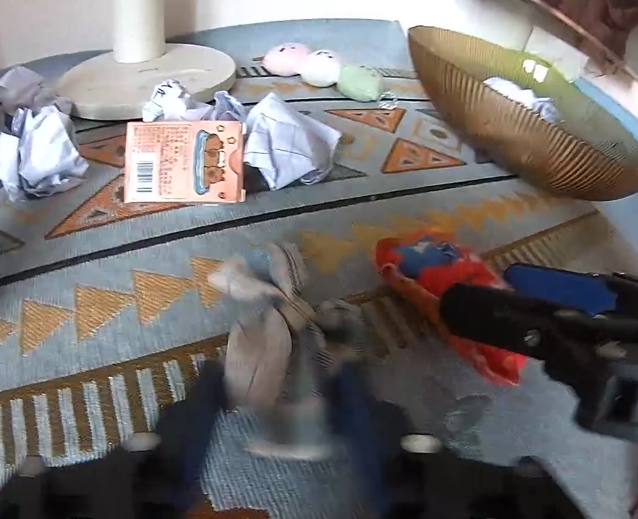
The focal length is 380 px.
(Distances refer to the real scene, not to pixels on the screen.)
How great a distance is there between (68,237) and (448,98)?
0.847 feet

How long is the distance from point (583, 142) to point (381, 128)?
0.153 m

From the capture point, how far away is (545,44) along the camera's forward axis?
1.678 feet

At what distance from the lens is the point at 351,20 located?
1.345 feet

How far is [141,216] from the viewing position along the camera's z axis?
0.552 feet

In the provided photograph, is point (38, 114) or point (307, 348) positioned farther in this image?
point (38, 114)

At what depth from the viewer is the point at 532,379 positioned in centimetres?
14.8

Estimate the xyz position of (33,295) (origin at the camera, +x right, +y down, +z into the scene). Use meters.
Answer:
(-0.120, 0.014, 0.126)

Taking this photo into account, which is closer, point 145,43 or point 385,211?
point 385,211

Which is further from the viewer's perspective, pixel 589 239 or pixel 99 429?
pixel 589 239

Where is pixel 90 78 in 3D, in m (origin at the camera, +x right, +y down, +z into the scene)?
(-0.182, -0.152, 0.239)

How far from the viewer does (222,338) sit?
0.134 metres

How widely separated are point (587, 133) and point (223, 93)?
38.3 cm

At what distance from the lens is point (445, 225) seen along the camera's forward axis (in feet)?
0.685

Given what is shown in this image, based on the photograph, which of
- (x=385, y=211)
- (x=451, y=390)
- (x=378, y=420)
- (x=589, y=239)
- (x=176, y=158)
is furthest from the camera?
(x=589, y=239)

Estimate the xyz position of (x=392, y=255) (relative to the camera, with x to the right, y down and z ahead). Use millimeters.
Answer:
(31, -2, 156)

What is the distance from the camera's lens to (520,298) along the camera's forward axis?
0.106 meters

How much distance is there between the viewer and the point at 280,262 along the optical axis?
0.132 meters

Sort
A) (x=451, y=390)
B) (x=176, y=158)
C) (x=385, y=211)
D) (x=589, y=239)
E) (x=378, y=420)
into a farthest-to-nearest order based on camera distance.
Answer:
1. (x=589, y=239)
2. (x=385, y=211)
3. (x=176, y=158)
4. (x=451, y=390)
5. (x=378, y=420)

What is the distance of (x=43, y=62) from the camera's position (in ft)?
0.880

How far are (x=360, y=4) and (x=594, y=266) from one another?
1.307 ft

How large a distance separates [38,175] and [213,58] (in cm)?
20.5

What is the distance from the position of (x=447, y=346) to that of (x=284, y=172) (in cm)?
11.0
